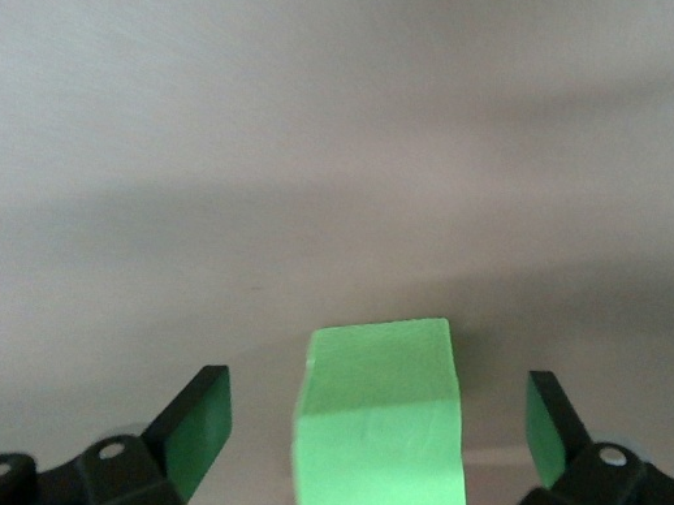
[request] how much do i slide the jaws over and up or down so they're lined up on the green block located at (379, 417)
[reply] Left: 0.0 centimetres / down: 0.9 centimetres
